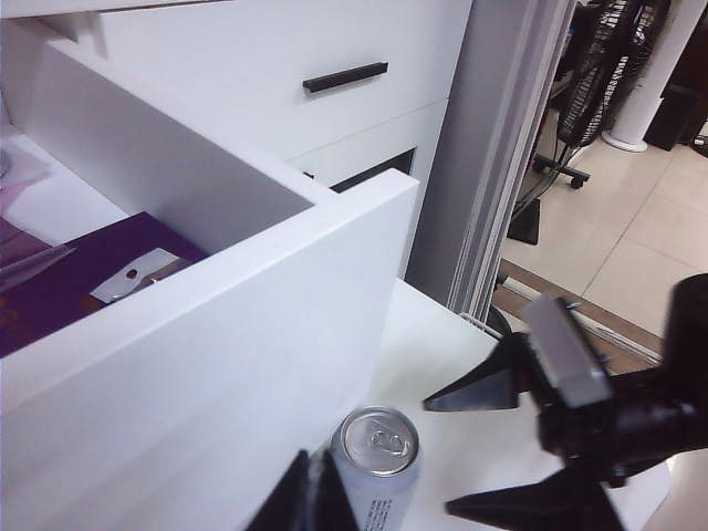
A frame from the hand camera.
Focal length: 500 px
What is the depth value of point (224, 37)? Measure in cm. Leave out the unit. 47.0
Could you check if point (589, 493) is closer to the camera than 15 centimetres? (yes/no) No.
what depth is point (352, 214) at
Measure in cm. Leave out the unit. 22.0
